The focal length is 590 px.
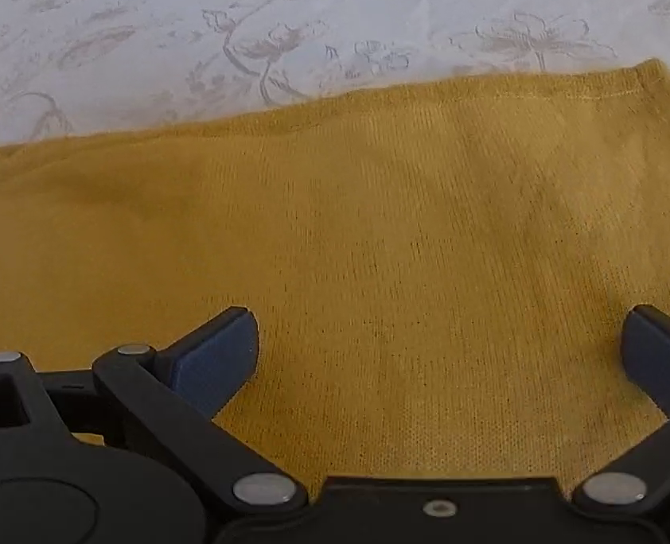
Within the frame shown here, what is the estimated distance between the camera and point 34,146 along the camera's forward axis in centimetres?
28.4

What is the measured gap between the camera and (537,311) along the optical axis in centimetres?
14.8

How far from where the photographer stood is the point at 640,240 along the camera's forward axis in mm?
151

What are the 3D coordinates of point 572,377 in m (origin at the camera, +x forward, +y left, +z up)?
(0.134, -0.056, -0.027)

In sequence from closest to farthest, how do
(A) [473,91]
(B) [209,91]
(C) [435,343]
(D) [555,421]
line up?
(D) [555,421] → (C) [435,343] → (A) [473,91] → (B) [209,91]

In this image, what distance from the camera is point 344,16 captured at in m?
0.31

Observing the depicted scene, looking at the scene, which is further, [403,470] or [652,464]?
[403,470]

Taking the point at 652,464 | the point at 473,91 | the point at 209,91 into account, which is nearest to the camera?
the point at 652,464

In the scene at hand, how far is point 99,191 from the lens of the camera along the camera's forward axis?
23.1 centimetres

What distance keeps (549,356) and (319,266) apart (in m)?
0.07

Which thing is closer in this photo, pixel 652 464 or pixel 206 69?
pixel 652 464

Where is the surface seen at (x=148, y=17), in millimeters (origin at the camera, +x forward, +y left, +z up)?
(378, 138, 171)

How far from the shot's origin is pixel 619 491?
5.6cm

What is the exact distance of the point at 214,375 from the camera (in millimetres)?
119

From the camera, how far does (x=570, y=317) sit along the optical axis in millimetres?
144

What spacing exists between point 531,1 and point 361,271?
0.20 metres

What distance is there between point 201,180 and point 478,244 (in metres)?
0.11

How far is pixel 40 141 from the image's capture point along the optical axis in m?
0.30

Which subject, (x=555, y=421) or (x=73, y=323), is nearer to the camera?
(x=555, y=421)

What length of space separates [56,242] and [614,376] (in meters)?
0.21

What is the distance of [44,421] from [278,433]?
0.08m

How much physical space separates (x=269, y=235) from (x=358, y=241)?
0.03 m

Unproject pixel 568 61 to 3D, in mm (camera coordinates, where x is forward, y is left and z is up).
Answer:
(234, -101, 91)
